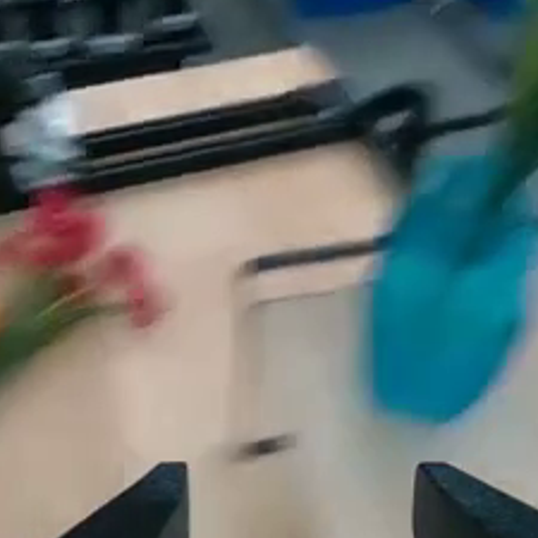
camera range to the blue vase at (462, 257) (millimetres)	313
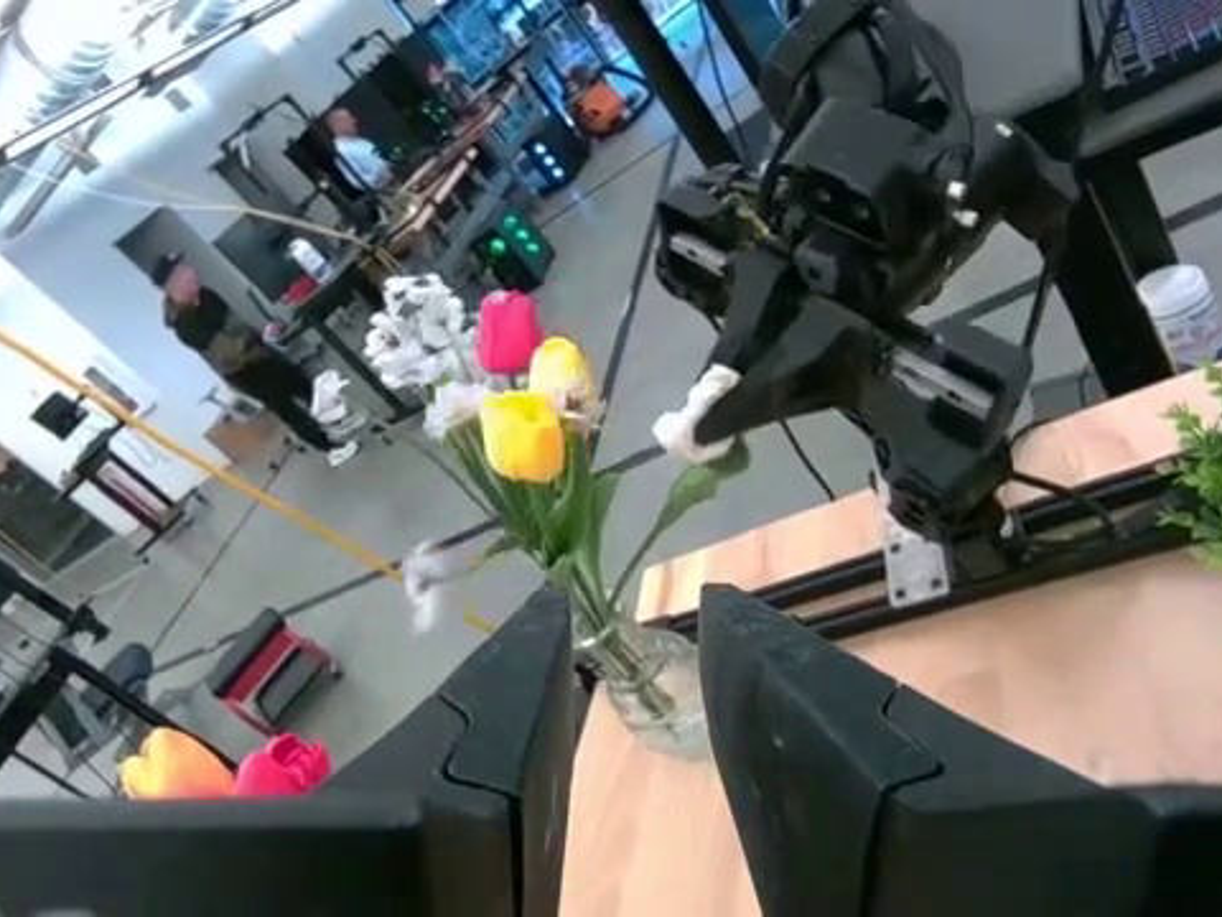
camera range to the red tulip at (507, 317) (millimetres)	406
